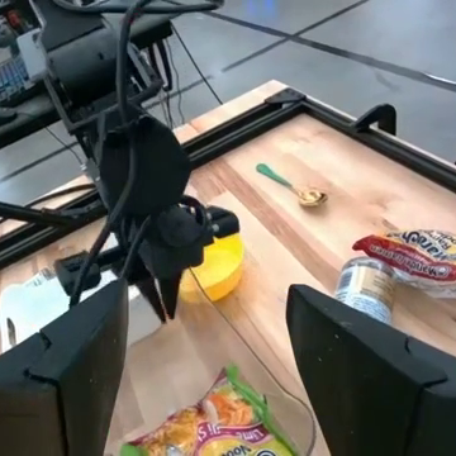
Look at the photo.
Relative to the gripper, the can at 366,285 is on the right.
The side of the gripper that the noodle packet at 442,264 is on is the right.
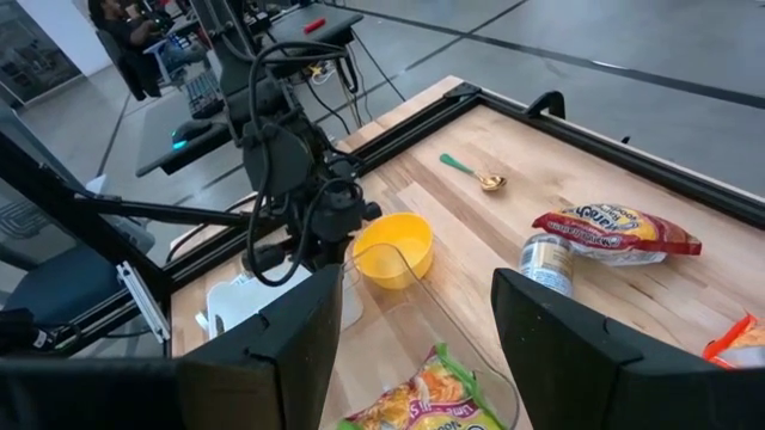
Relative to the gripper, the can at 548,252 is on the right.
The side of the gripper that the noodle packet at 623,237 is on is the right.
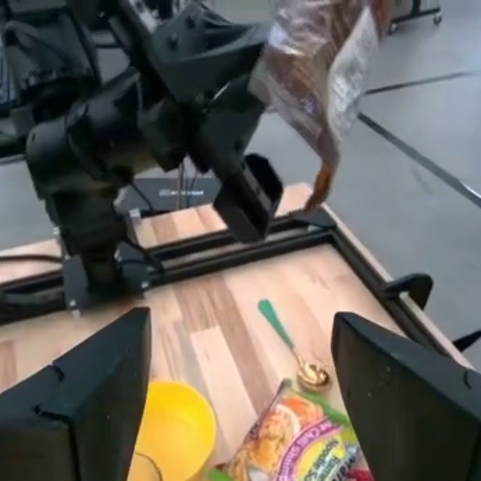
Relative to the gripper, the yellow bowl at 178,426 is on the left.
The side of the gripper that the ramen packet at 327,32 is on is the right.
